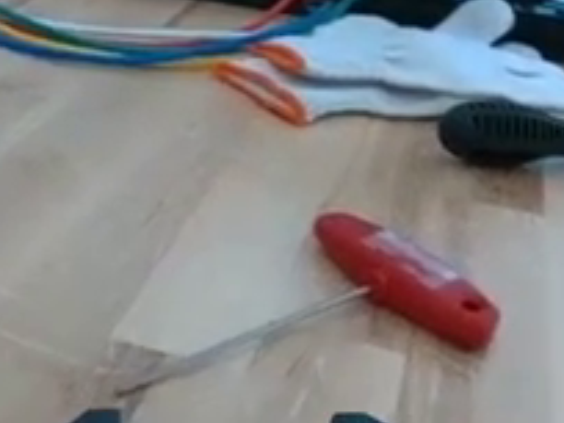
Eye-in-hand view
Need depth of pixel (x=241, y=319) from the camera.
29.3 centimetres
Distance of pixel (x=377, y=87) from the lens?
47.6 centimetres
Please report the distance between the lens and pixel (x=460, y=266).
34.5 centimetres
